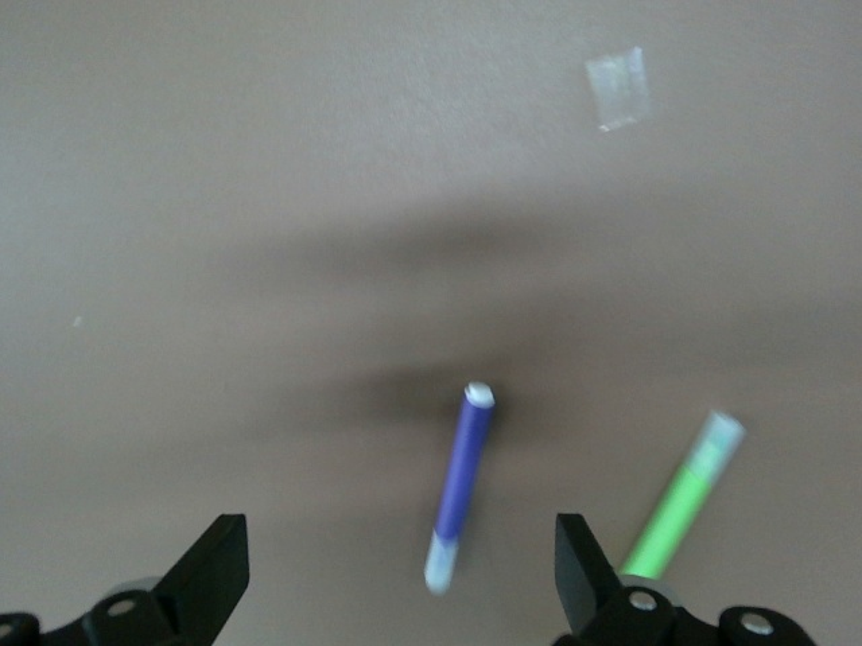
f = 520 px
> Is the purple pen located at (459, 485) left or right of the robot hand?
Right.
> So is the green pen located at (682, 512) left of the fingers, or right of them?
Right.
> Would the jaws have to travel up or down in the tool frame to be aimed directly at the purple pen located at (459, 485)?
Down.
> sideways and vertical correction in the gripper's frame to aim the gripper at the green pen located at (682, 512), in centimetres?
Right: 14.8cm and down: 5.1cm.
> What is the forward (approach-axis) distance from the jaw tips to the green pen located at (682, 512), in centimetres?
12.1cm.
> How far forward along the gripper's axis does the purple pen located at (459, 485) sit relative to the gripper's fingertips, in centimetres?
12.9cm.
